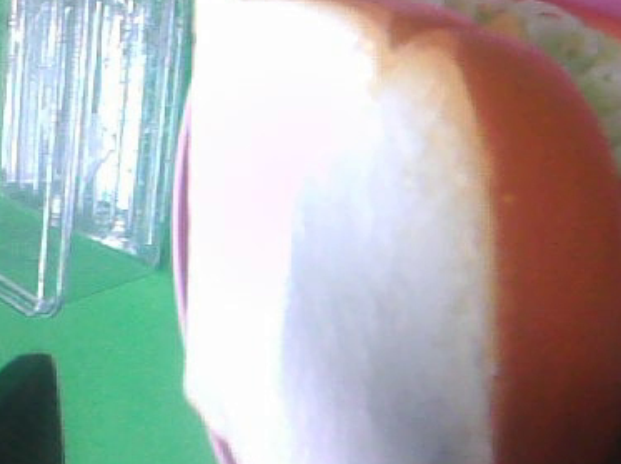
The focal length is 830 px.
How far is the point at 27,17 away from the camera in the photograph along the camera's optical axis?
34.1 centimetres

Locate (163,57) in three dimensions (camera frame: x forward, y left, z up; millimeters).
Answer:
(278, 50, 59)

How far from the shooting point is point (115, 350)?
0.324m

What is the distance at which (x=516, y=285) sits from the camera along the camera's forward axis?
0.095m

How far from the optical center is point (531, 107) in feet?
0.329

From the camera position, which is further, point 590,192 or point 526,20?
point 526,20

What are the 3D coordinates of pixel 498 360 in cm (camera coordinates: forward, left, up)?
(9.5, -2.1, -1.4)

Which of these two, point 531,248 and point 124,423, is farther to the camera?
point 124,423

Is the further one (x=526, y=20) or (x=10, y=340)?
(x=10, y=340)

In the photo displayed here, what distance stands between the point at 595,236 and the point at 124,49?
22.1 centimetres

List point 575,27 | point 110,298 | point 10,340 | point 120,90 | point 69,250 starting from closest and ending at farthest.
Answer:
point 575,27, point 69,250, point 120,90, point 110,298, point 10,340

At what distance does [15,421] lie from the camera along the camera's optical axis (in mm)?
99

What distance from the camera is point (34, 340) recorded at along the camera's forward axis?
0.368 meters

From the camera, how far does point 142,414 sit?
0.316 metres

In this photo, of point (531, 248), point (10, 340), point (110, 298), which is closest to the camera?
point (531, 248)

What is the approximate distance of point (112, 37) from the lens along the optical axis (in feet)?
0.923

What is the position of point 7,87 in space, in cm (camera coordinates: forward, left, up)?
(35.5, 13.2, 6.3)

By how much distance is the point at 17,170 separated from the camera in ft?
1.170

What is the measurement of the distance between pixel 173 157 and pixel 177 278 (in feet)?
0.198

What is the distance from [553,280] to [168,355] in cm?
22.4

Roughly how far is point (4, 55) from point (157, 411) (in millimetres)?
168
